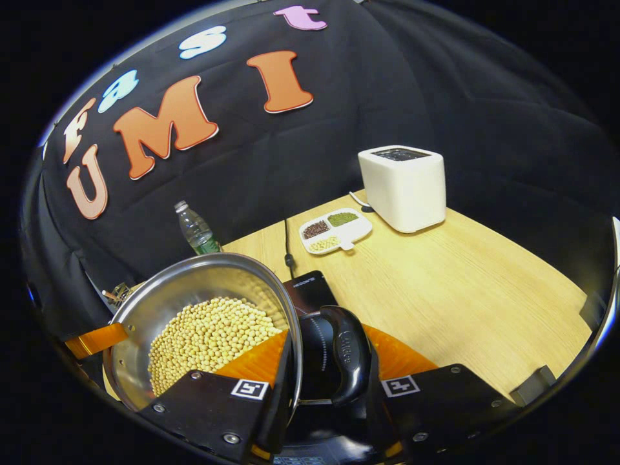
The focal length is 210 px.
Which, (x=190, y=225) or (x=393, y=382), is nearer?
(x=393, y=382)

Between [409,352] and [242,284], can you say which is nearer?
[409,352]

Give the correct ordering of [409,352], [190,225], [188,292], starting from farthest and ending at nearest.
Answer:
[190,225], [188,292], [409,352]

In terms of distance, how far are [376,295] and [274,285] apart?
0.188 metres

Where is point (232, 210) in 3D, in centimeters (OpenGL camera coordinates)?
(-26.6, 8.8, -67.4)

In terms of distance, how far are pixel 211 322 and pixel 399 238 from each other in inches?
14.08

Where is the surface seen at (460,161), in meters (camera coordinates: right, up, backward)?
(0.575, 0.320, -0.595)

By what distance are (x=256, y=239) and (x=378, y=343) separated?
0.545 m

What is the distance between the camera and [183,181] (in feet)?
1.912

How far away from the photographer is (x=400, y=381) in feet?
0.191

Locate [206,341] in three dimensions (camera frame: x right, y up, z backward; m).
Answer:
(-0.118, -0.137, -0.179)

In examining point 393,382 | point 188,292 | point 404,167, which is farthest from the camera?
point 404,167

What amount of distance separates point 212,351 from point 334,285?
23.0cm

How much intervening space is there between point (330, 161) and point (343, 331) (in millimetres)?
652

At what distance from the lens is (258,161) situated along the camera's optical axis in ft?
2.020

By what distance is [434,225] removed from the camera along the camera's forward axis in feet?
1.204

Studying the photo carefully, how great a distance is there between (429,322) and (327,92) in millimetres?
749

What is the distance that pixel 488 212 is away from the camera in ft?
1.899

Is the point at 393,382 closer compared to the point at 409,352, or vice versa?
the point at 393,382

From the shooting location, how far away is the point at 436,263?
0.289m

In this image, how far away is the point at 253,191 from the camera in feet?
2.166

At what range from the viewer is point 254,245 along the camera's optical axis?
57.4 centimetres

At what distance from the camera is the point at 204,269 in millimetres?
226
